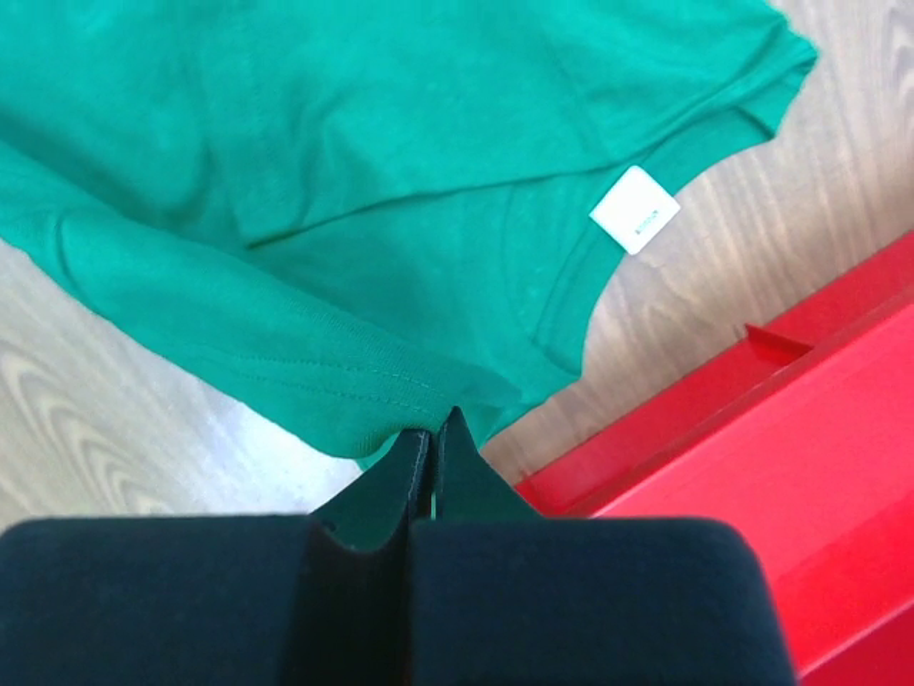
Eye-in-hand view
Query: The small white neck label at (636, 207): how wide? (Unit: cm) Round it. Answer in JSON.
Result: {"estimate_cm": 3}
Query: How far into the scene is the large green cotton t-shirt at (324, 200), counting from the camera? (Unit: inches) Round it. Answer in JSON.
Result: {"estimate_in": 10}
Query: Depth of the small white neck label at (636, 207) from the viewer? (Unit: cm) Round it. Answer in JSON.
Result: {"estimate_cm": 27}
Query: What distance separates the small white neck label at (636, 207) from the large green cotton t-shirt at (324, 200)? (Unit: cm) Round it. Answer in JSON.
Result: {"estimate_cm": 15}
